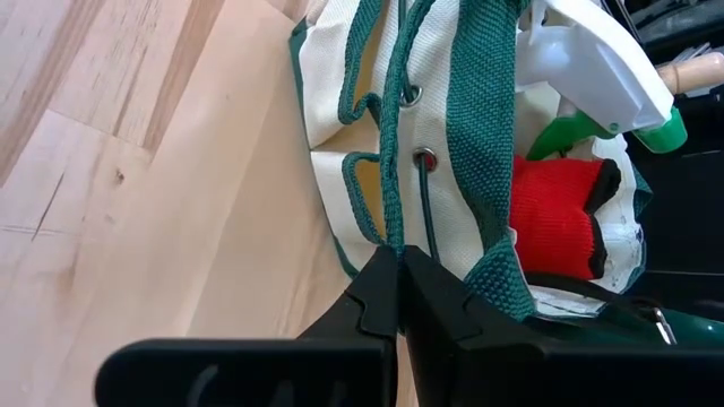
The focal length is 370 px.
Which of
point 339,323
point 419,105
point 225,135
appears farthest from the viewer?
point 225,135

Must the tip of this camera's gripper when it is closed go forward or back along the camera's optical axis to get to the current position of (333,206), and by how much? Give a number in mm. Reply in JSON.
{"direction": "forward", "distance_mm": 107}

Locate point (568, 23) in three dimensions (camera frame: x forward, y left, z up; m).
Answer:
(0.140, -0.079, 0.071)

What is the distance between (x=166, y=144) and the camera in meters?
0.180

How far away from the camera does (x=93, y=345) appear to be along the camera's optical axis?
158 mm

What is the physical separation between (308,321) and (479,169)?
14.7 centimetres

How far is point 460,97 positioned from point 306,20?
0.453 ft

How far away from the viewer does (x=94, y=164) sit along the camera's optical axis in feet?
0.530

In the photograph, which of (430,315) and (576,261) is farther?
(576,261)

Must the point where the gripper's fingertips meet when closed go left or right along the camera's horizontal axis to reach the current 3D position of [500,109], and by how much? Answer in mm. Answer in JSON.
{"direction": "right", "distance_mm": 37}

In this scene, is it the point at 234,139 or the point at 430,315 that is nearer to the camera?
the point at 430,315

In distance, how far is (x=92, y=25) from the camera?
16.4cm

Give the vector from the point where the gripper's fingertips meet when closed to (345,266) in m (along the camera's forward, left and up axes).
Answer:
(0.128, 0.022, -0.020)

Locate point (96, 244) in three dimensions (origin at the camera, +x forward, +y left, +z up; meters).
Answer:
(0.161, 0.118, -0.017)

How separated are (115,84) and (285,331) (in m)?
0.155

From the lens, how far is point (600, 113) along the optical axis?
158 millimetres

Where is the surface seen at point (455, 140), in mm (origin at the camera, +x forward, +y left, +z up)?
(133, -33, 24)

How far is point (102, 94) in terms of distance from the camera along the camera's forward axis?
0.165m

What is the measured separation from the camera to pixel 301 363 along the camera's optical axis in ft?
0.113

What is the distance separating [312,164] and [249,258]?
7.0 centimetres

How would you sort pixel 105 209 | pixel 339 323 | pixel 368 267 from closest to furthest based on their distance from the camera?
pixel 339 323, pixel 368 267, pixel 105 209

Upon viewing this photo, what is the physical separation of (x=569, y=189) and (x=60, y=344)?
234mm

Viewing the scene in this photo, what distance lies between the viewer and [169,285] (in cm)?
17.8

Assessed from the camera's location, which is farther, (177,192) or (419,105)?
(177,192)

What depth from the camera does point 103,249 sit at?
0.162 meters

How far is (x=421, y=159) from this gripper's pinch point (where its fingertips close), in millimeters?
50

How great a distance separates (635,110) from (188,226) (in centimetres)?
21.1
